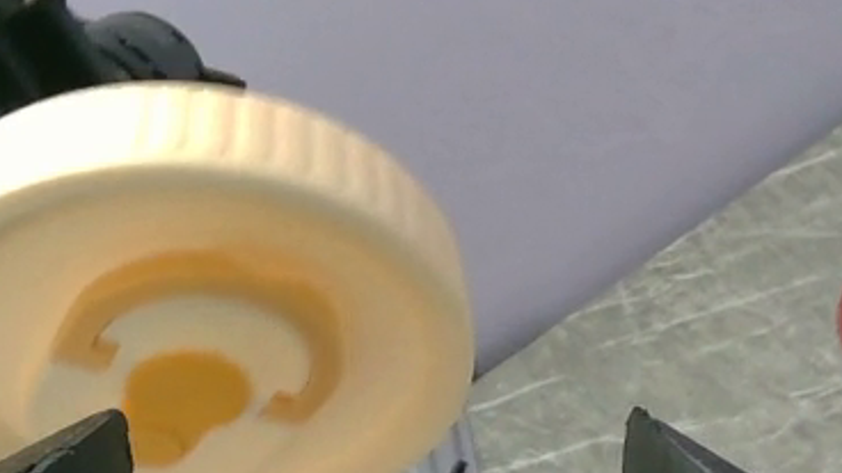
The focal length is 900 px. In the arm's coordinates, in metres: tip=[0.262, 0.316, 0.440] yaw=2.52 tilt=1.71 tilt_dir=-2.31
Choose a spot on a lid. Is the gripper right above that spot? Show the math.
Lid: pixel (186, 257)
Going straight down, the gripper lands: below the picture
Offset right in the picture ≈ -0.013 m
Offset up in the picture ≈ 0.025 m
Picture right, in the arm's axes = (cos(yaw), sin(yaw)) = (cos(2.52), sin(2.52)) = (-0.813, 0.582)
Picture up, in the arm's axes = (-sin(yaw), cos(yaw)) = (-0.582, -0.813)
Move = offset right × picture right + offset up × picture up = -0.013 × (-0.813, 0.582) + 0.025 × (-0.582, -0.813) = (-0.004, -0.028) m
Goal = tip + move = (0.262, 0.316) + (-0.004, -0.028) = (0.258, 0.288) m
Length of the move = √((-0.004)² + (-0.028)²) = 0.028 m
Lined up (within 0.02 m)? 0.028 ≥ 0.02, so no
